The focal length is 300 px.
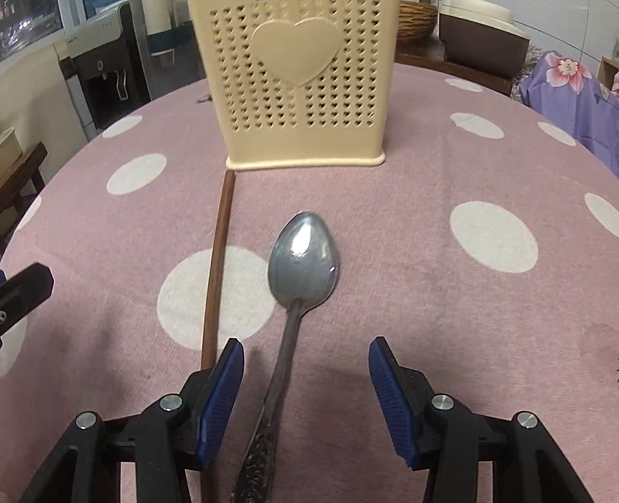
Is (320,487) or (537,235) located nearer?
(320,487)

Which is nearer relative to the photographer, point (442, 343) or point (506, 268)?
point (442, 343)

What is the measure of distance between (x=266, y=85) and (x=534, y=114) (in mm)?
458

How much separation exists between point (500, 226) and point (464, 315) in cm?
8.7

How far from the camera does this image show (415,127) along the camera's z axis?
28.9cm

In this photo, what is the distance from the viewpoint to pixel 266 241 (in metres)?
0.185

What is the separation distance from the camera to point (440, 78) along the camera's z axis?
441mm

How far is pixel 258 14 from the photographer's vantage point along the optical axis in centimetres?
14.7

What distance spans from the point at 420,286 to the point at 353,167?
0.395 ft

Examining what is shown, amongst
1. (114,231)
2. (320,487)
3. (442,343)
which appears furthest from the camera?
(114,231)

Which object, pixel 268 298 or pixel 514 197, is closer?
pixel 268 298

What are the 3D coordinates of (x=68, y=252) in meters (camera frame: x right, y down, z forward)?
(-0.200, -0.002, 0.193)

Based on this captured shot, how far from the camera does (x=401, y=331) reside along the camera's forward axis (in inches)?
5.50

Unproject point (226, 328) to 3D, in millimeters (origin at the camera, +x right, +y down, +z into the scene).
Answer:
(-42, 39, 145)

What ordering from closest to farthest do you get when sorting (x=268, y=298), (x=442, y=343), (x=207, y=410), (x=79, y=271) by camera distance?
1. (x=207, y=410)
2. (x=442, y=343)
3. (x=268, y=298)
4. (x=79, y=271)

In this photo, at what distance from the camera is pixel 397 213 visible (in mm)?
198

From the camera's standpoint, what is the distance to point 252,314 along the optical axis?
0.494ft

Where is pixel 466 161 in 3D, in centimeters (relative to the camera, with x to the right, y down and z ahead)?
(14.5, -8.4, 24.3)

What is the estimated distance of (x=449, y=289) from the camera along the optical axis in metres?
0.154

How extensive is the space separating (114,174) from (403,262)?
0.960ft

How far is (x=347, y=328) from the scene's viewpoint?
143mm

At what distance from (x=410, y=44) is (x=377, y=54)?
706 millimetres

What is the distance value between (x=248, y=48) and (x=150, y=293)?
168 millimetres
